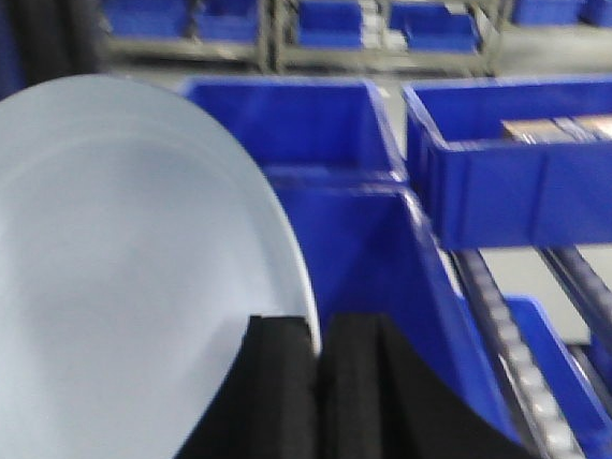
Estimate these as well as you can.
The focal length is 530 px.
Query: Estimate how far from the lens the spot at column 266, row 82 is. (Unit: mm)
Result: 951 mm
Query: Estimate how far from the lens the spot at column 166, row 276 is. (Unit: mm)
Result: 176 mm
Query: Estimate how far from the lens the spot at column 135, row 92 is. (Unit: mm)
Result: 178 mm
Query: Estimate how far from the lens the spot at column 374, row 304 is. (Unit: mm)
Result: 631 mm
